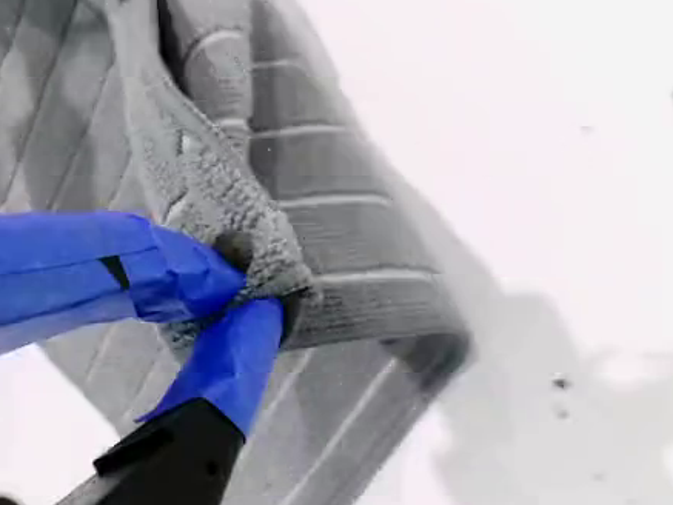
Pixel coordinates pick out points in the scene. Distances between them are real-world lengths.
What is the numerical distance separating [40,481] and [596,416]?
0.237 meters

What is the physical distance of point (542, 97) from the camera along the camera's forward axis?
185mm

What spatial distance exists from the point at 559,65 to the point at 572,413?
0.097m

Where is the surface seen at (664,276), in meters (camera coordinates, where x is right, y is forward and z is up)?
(0.085, 0.184, -0.006)

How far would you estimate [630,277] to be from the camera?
0.188 m

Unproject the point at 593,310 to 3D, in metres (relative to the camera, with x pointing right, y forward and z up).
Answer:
(0.071, 0.194, -0.016)

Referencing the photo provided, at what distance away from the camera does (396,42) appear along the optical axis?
0.657ft

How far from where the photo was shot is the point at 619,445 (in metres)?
0.199

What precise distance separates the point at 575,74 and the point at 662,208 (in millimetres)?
41

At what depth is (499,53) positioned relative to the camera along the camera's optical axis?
0.616ft

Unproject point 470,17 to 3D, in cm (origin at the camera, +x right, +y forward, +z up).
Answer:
(3.7, 18.9, 6.4)

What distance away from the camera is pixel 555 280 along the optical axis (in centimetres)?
19.7

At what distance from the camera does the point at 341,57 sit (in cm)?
20.8

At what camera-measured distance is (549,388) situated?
0.669 ft

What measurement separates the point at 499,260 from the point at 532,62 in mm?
56

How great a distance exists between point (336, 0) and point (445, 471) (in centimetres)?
14.9

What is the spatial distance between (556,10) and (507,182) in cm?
4.7

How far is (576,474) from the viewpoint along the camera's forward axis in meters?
0.205
